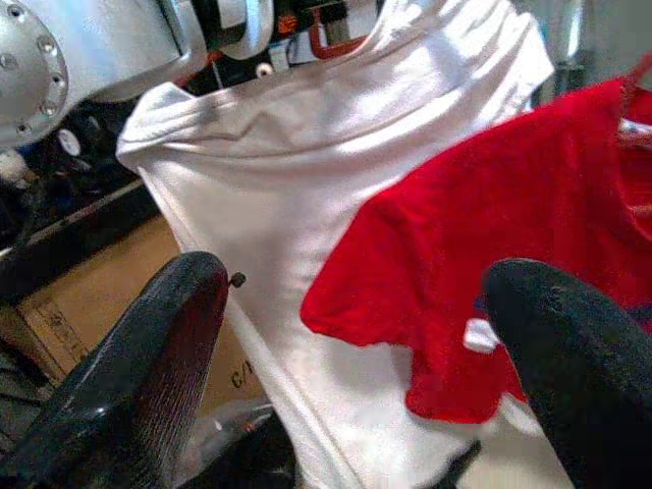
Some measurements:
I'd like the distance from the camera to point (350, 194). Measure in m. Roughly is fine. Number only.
0.38
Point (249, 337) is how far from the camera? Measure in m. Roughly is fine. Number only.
0.41
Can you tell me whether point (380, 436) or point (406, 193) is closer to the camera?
point (406, 193)
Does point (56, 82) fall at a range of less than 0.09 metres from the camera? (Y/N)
N.
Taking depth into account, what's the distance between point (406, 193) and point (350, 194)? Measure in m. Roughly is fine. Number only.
0.10
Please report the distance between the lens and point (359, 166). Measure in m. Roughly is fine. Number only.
0.36
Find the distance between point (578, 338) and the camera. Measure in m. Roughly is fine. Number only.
0.07
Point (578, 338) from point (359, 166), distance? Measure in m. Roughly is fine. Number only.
0.31
